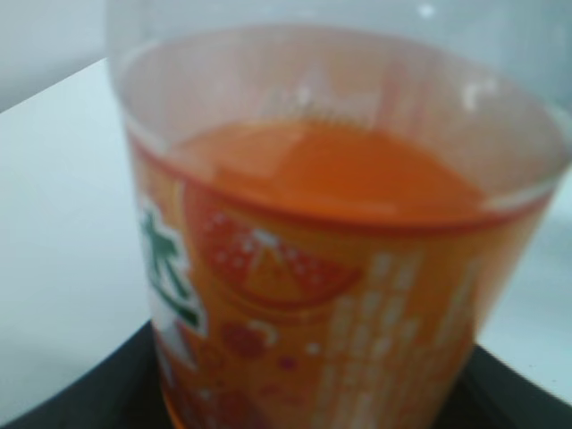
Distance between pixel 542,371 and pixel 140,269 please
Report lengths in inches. Around 9.2 in.
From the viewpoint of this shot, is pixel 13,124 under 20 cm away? no
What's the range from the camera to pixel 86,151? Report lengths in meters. Close to 0.365 m.
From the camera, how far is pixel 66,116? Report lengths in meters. Approximately 0.406 m.
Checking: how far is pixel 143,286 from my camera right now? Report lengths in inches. 10.3 in, roughly.
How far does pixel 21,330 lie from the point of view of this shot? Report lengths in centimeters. Approximately 23.4 cm.
